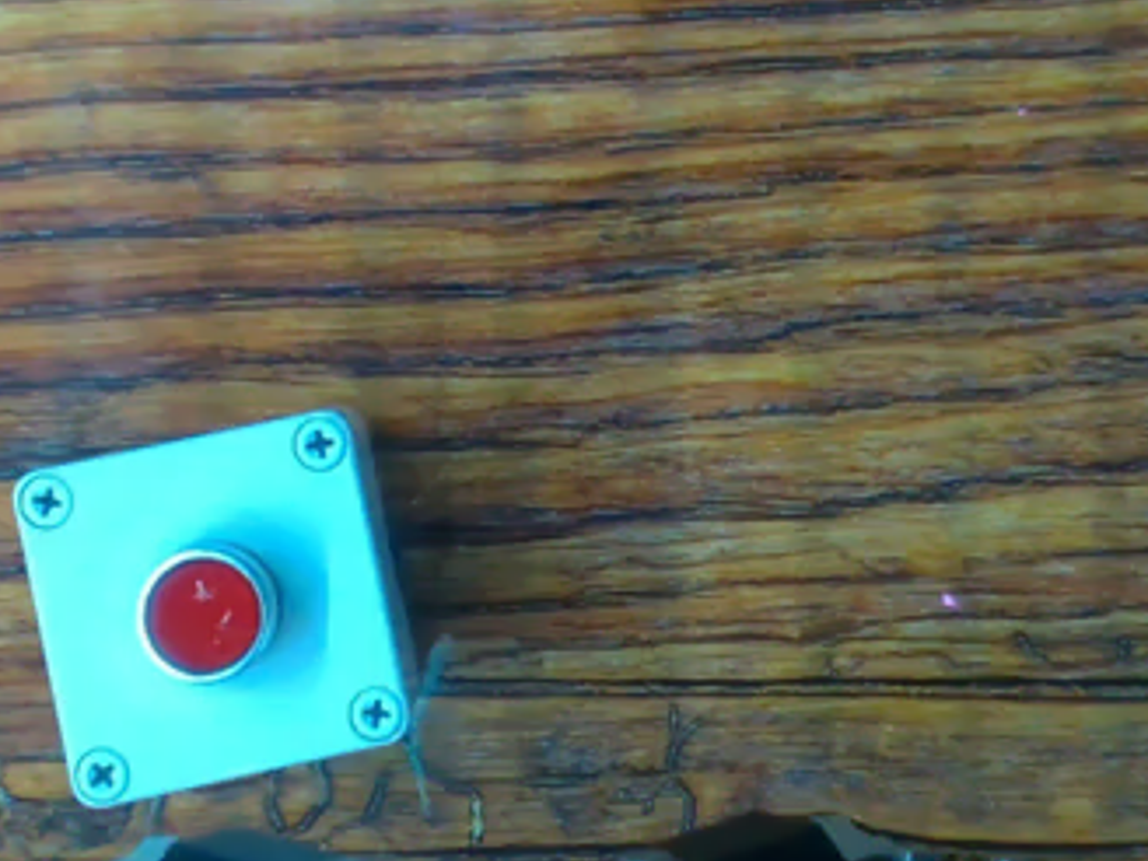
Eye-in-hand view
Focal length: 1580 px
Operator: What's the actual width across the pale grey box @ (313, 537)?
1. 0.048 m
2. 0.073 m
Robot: 2. 0.073 m
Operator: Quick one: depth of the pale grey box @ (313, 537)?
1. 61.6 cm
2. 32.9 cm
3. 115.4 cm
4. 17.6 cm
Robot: 2. 32.9 cm
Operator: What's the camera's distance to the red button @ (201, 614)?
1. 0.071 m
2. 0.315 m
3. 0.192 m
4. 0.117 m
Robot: 2. 0.315 m
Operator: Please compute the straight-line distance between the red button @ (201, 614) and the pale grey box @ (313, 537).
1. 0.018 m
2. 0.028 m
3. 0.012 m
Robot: 2. 0.028 m
